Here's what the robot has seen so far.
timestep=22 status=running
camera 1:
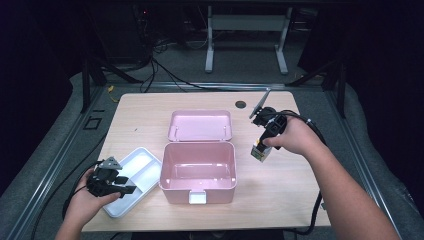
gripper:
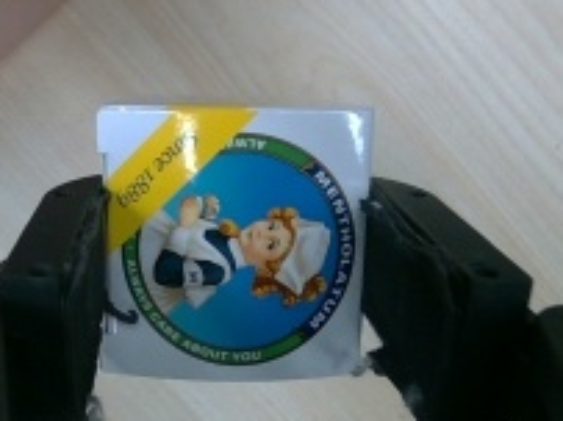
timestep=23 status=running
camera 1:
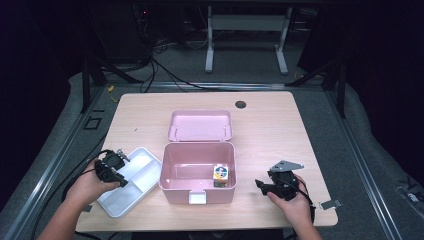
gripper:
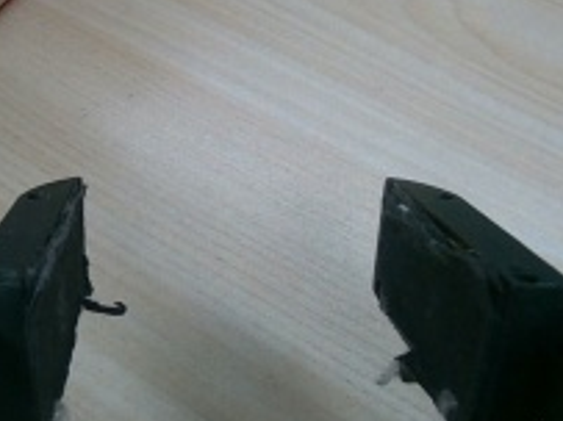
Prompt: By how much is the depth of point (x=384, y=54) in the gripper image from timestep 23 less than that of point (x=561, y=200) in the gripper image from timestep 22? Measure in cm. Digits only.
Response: 11.8

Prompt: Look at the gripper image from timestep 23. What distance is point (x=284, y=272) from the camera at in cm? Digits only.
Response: 14.1

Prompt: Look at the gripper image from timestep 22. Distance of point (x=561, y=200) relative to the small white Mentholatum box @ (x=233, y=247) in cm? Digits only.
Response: 23.2

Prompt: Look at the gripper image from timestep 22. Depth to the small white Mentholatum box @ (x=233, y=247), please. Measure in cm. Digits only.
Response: 9.7

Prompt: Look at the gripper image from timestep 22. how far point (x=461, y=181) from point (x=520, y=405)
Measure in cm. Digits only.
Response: 21.2

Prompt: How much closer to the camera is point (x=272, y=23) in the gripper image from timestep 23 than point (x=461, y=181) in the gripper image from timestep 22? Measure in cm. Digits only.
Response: 10.9

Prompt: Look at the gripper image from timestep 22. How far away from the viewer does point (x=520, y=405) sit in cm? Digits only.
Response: 7.8

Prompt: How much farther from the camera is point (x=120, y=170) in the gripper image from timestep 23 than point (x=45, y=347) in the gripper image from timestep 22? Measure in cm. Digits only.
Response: 7.6

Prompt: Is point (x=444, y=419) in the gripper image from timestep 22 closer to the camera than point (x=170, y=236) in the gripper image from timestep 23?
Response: yes

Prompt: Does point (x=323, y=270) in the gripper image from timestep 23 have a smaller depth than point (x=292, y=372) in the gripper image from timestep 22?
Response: no

